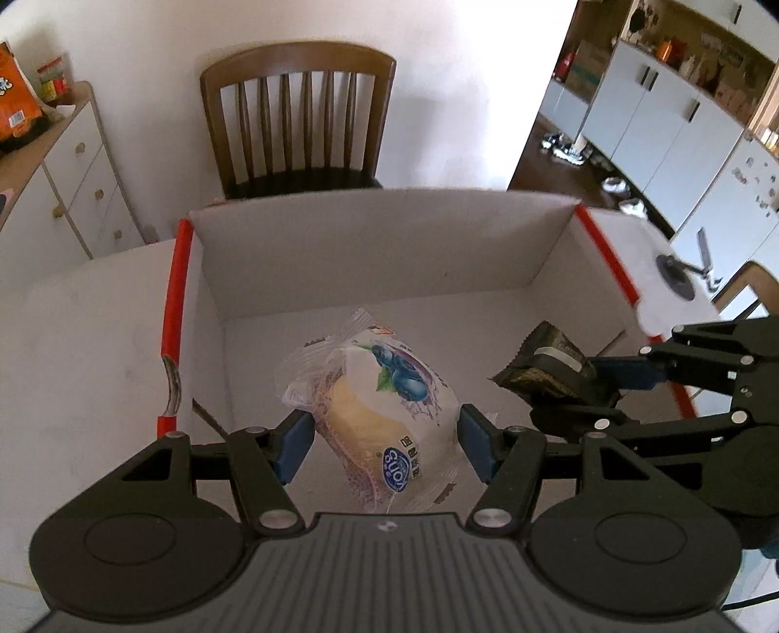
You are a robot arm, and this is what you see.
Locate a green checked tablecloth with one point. I can't find the green checked tablecloth in this picture.
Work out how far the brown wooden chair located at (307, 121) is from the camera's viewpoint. 811 mm.
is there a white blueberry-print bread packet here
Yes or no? Yes.
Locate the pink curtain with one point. The camera can't see the pink curtain from here.
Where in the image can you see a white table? (83, 351)
